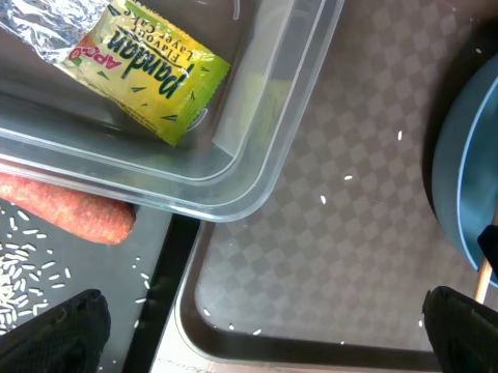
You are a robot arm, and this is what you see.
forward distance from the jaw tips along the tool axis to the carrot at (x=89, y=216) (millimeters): 77
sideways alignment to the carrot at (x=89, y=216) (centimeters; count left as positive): 8.9
